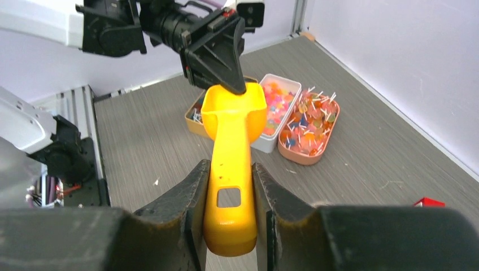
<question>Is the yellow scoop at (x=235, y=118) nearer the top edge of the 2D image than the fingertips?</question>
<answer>Yes.</answer>
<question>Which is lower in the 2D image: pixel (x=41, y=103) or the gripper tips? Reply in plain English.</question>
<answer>In the 2D image, the gripper tips appear lower than pixel (x=41, y=103).</answer>
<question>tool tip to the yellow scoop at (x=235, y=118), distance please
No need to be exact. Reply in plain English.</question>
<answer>Close to 5 cm.</answer>
